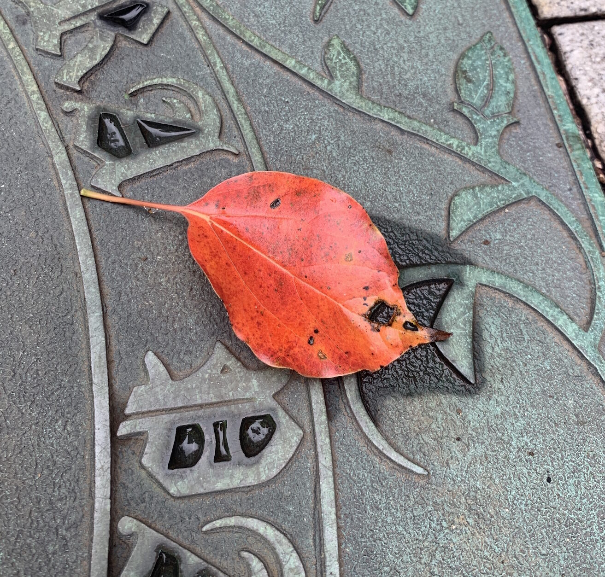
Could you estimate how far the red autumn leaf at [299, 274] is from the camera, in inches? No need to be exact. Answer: Around 7 inches.
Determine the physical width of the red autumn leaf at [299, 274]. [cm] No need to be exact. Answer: The red autumn leaf at [299, 274]: about 5 centimeters.
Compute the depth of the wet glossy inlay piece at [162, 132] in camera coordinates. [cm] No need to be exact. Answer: It's roughly 20 centimeters from the lens.
